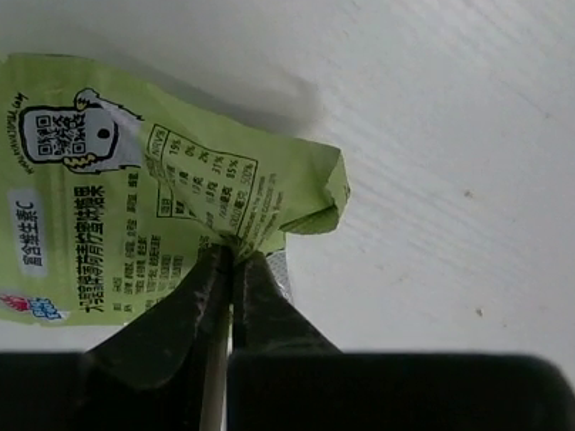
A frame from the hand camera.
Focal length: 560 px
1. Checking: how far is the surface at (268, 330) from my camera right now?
About 0.09 m.
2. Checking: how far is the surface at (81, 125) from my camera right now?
About 0.13 m.
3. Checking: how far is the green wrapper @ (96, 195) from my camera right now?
About 0.14 m.
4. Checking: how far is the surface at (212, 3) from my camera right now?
About 0.12 m.
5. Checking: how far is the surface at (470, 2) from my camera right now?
About 0.13 m.
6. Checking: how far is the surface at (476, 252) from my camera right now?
About 0.17 m.
